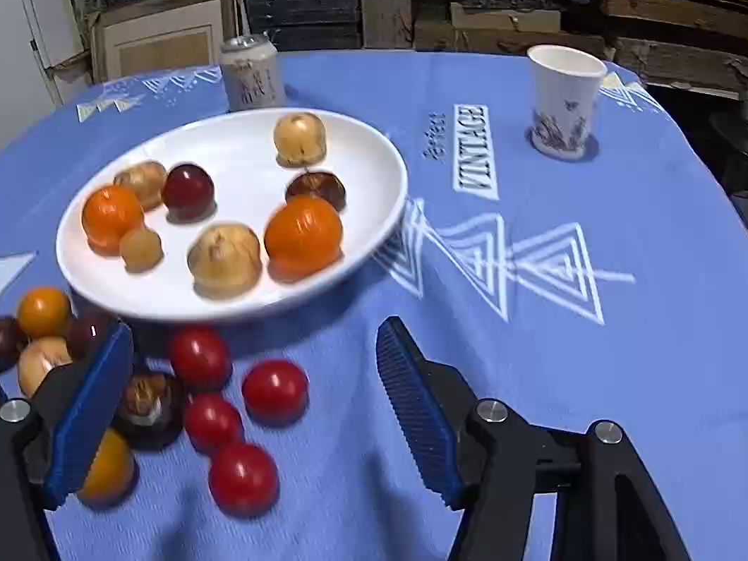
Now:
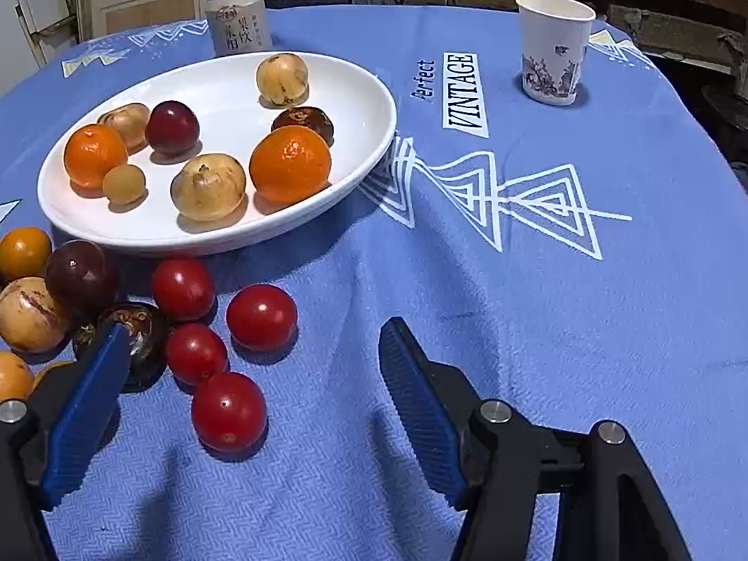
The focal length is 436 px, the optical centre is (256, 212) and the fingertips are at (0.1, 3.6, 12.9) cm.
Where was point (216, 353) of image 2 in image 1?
[232, 423]
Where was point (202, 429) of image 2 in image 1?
[217, 492]
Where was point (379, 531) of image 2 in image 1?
out of view
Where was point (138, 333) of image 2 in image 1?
[157, 399]
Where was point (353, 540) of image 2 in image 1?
out of view
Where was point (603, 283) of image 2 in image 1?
[604, 346]
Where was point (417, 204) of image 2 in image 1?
[426, 273]
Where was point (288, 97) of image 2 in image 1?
[304, 159]
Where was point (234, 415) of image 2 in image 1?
[247, 481]
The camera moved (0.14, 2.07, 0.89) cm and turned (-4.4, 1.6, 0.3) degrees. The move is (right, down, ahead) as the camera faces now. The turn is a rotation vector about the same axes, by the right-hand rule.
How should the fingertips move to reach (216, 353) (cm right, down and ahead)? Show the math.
Same point in image 1: (232, 423)
Lens distortion: too large to triangulate
Estimated depth: about 17.5 cm
Right of the camera: about -1.7 cm
Down from the camera: about 5.9 cm
Offset = (right, down, depth) - fingertips = (-1.7, 5.9, 17.5) - (0.1, 3.6, 12.9) = (-1.8, 2.3, 4.6) cm
If I closed now, would that point be between the fingertips? no
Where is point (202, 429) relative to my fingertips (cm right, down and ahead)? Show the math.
Same point in image 1: (217, 492)
Lens distortion: too large to triangulate
Estimated depth: about 14.7 cm
Right of the camera: about -2.0 cm
Down from the camera: about 8.1 cm
Offset = (right, down, depth) - fingertips = (-2.0, 8.1, 14.7) - (0.1, 3.6, 12.9) = (-2.1, 4.5, 1.8) cm
If I closed now, would that point be between the fingertips? no
